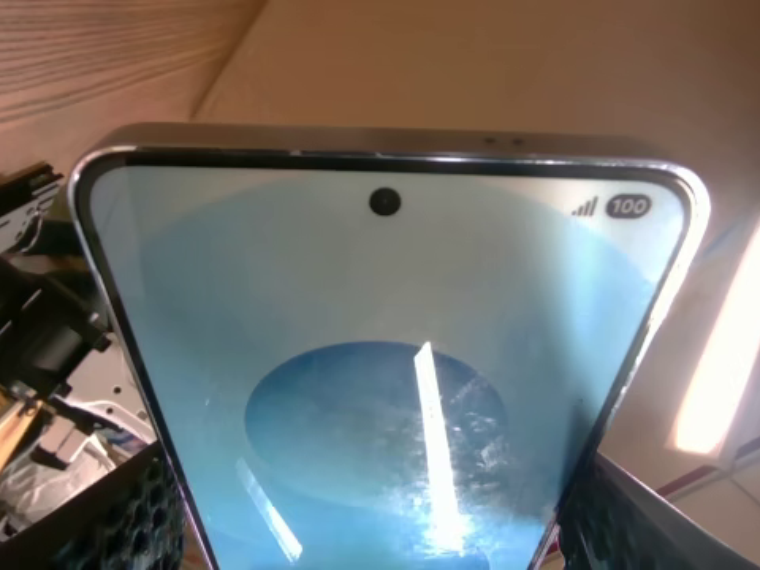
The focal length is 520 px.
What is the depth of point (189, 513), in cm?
9.4
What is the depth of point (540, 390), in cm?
7.7
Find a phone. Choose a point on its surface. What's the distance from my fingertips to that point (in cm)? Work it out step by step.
Where the fingertips would meet: at (369, 467), depth: about 9.5 cm
Phone: at (390, 292), depth: about 6.9 cm
Forward = object depth - fingertip depth = 6.9 - 9.5 = -2.6 cm
Right of the fingertips: about 0.3 cm
Down from the fingertips: about -3.3 cm
Total distance = sqrt(forward^2 + right^2 + down^2) = sqrt((-2.6)^2 + 0.3^2 + (-3.3)^2) = 4.2 cm
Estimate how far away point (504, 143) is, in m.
0.062
